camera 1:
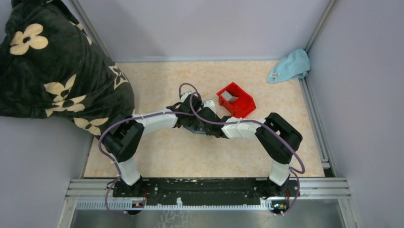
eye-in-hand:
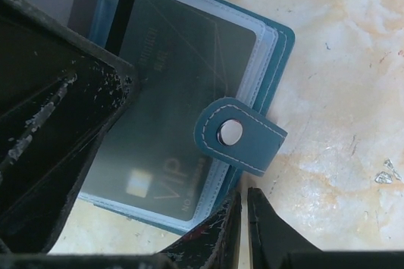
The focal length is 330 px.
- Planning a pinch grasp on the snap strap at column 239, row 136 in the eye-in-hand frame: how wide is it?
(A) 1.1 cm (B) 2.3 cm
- (B)
